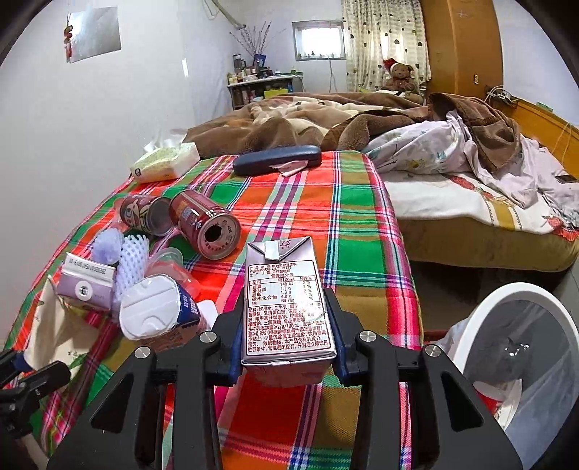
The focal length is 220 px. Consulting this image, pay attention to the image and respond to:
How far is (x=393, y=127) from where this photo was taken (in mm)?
503

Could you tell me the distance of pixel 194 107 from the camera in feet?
4.960

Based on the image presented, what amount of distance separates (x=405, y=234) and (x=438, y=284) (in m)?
0.302

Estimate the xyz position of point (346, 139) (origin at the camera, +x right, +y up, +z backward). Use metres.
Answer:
(0.150, 0.242, -0.481)

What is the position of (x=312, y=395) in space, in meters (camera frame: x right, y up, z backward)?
(0.018, -0.096, -0.113)

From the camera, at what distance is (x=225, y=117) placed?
2.729 feet

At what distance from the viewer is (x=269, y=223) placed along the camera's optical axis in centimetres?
24.6

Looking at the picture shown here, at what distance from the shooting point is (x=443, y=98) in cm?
54.3

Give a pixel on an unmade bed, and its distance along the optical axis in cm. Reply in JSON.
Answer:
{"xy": [452, 174], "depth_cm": 52.4}

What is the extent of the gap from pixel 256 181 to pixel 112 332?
27.8 cm

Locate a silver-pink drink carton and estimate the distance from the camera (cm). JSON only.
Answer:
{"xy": [284, 289], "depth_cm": 9.6}

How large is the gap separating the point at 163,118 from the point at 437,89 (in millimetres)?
2418

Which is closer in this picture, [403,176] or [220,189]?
[220,189]

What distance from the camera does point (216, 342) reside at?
0.242ft

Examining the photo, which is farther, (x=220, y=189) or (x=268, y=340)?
(x=220, y=189)

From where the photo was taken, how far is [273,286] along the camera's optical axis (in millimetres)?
98

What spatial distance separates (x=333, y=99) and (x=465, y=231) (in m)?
1.222

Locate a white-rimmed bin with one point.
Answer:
(525,325)

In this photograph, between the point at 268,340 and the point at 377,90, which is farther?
the point at 377,90

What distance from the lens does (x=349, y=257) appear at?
0.193 meters
